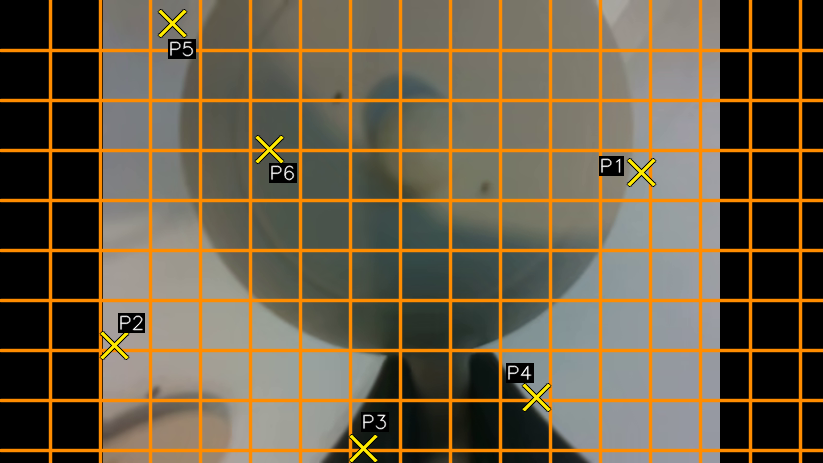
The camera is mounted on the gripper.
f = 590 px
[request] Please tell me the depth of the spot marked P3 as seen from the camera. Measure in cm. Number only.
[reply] 8.3
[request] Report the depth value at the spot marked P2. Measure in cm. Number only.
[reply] 23.8
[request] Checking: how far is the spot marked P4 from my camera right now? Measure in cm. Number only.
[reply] 42.9
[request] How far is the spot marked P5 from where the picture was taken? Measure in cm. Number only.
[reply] 17.2
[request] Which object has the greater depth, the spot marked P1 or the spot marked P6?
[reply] spot marked P1
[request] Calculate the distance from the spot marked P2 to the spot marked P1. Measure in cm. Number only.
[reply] 34.1
